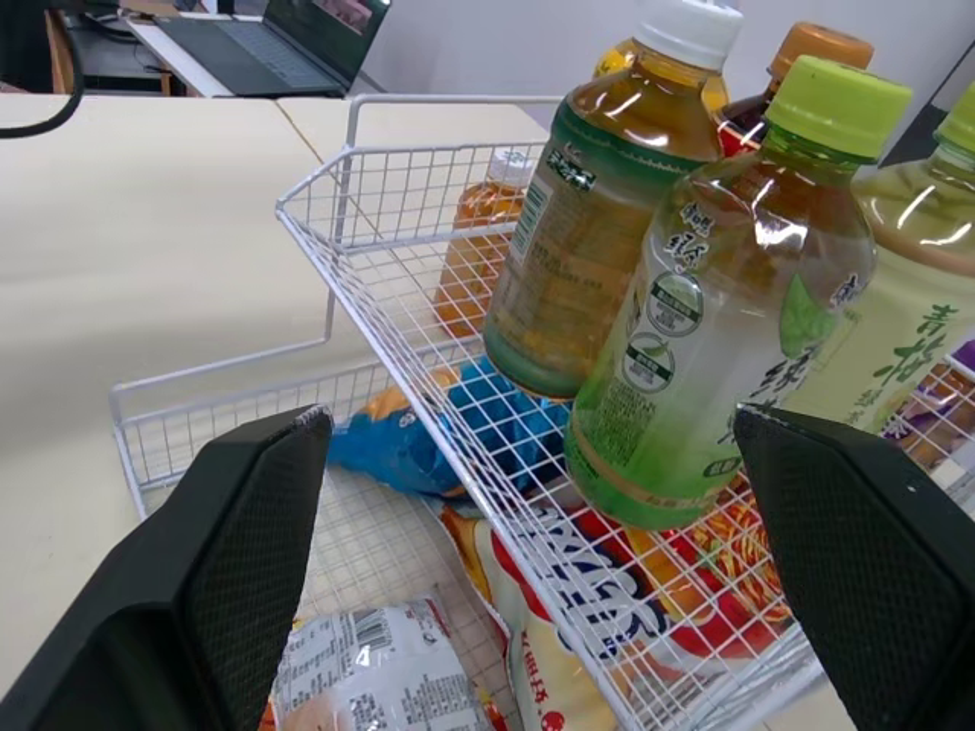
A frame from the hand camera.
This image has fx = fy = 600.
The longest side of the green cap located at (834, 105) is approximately three centimetres.
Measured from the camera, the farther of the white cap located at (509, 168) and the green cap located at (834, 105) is the white cap.
